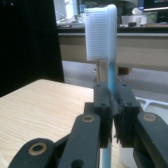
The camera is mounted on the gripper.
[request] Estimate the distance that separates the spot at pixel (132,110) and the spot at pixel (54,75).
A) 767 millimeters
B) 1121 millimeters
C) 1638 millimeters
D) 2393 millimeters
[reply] C) 1638 millimeters
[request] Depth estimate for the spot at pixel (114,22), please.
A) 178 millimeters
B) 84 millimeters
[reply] B) 84 millimeters
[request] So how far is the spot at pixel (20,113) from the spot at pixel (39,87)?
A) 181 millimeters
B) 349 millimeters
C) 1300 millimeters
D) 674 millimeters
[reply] A) 181 millimeters
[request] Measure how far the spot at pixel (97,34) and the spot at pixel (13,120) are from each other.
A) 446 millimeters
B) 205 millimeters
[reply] A) 446 millimeters
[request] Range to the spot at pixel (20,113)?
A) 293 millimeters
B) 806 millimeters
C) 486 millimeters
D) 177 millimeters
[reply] C) 486 millimeters
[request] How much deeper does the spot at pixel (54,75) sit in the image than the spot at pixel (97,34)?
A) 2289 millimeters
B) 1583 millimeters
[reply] B) 1583 millimeters
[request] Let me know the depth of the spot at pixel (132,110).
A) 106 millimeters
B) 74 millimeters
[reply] B) 74 millimeters
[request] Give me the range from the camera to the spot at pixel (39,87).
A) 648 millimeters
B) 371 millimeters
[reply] A) 648 millimeters
